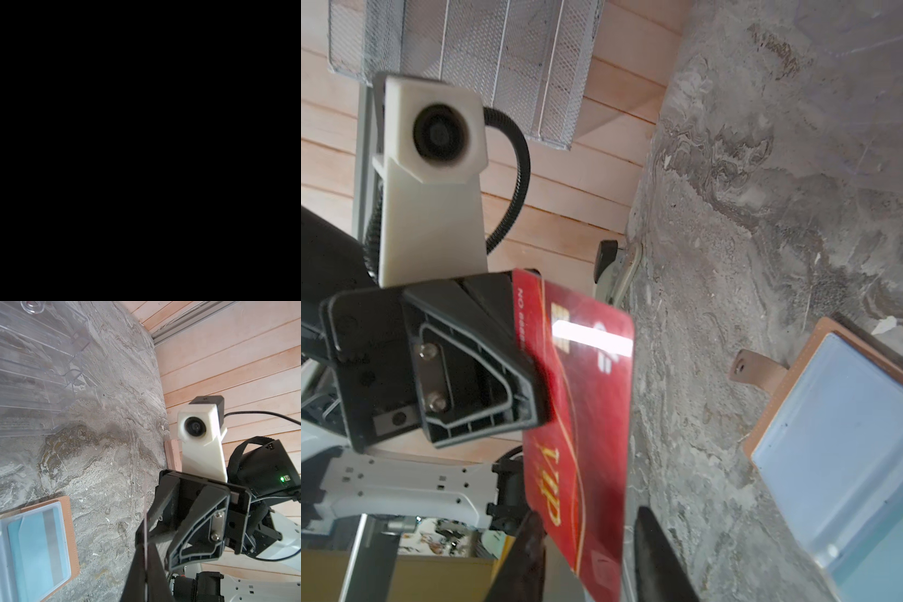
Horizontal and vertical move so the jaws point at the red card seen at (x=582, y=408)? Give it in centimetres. 0.0 cm to the left and 2.7 cm up
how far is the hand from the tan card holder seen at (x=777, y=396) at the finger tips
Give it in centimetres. 18.9 cm
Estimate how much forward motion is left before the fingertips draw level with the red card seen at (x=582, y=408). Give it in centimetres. 1.3 cm
